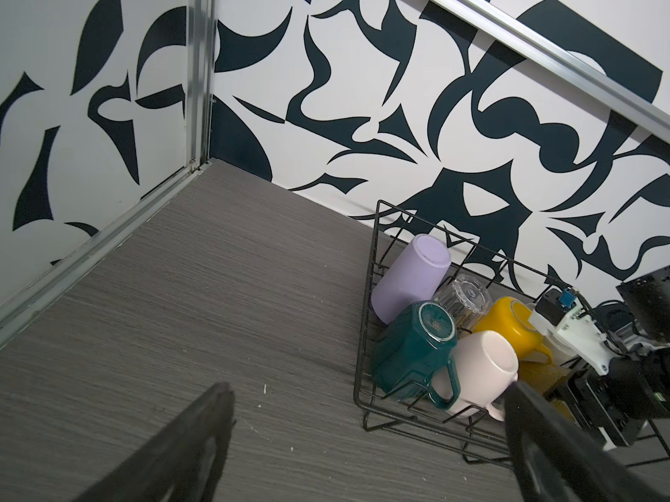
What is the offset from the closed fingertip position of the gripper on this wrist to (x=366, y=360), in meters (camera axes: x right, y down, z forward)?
(0.039, 0.102, 0.317)

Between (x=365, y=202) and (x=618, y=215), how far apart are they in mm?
558

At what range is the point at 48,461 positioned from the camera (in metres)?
0.269

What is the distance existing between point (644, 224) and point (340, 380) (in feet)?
2.394

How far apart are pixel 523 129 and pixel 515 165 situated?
6.8cm

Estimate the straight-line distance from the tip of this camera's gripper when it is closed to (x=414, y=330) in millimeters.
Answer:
228

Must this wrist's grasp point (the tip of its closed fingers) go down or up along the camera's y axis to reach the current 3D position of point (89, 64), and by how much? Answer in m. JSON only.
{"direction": "up", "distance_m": 0.251}

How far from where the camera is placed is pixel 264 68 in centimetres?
51.6

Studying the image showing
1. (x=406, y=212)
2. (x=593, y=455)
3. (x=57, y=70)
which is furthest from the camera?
(x=406, y=212)

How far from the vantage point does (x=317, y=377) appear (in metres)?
0.376

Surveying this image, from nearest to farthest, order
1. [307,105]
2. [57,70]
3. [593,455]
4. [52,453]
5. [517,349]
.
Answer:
[593,455], [52,453], [57,70], [517,349], [307,105]

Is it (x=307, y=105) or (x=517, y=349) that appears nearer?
(x=517, y=349)

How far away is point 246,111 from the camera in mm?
570

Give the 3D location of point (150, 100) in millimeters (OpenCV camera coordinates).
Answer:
(-285, -222, 467)

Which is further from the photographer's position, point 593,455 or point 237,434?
point 237,434

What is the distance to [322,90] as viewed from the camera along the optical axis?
51.8cm

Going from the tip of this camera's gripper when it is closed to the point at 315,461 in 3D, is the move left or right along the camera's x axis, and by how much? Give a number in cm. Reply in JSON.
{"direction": "left", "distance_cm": 2.9}

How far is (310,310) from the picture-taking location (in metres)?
0.441

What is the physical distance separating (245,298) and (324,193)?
1.023 feet

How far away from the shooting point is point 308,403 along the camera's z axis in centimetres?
35.3

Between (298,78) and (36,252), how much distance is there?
442 mm

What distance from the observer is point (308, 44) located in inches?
18.83

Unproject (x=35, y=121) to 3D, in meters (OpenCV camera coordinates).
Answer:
(-0.311, -0.128, 0.328)

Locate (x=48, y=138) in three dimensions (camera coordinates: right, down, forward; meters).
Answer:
(-0.316, -0.118, 0.347)

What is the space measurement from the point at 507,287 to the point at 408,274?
0.444m

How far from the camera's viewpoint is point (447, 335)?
30.6cm

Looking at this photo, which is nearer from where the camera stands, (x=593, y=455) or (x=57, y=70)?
(x=593, y=455)
